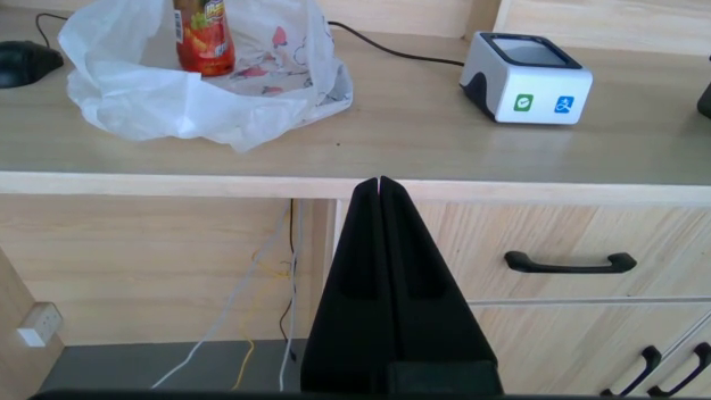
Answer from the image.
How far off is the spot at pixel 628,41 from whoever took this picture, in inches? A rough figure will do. 27 inches
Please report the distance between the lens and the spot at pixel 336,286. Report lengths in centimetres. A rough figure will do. 8 centimetres
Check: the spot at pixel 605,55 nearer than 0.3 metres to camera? no
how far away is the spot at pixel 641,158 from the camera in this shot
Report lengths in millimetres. 342 millimetres
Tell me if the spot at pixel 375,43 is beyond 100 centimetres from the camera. no
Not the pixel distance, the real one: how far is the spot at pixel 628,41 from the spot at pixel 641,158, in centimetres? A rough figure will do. 48 centimetres
